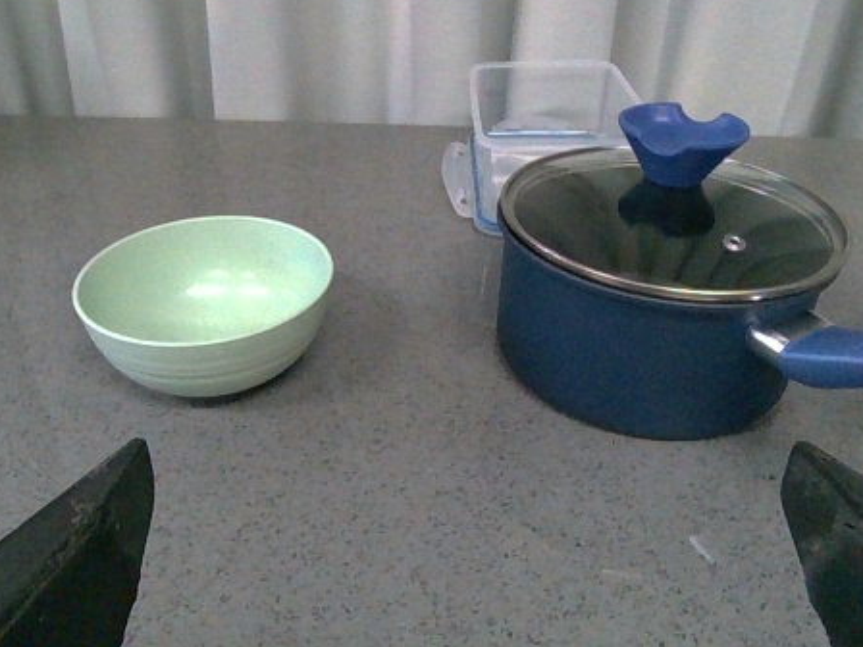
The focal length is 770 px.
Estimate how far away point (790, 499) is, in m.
0.099
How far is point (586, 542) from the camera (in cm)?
32.4
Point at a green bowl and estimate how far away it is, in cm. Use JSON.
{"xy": [199, 307], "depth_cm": 45.9}
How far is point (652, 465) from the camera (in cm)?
36.4
